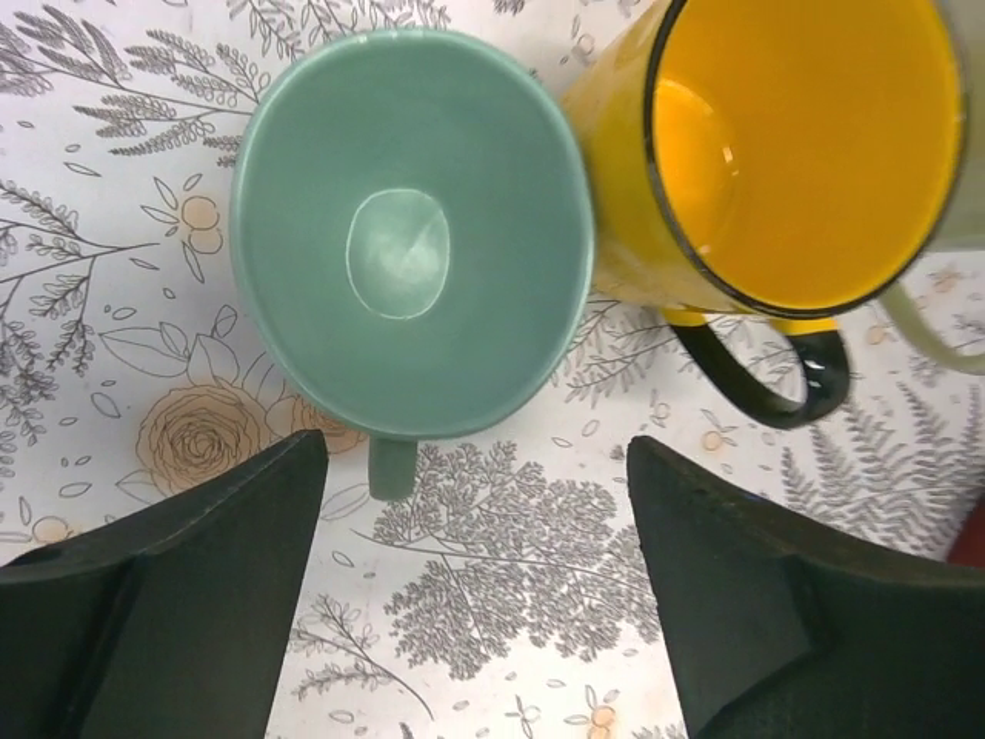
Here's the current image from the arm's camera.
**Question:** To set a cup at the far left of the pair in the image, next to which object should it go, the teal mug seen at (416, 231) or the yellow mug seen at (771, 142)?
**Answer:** the teal mug

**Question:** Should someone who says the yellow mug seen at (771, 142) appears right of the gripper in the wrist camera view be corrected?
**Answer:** no

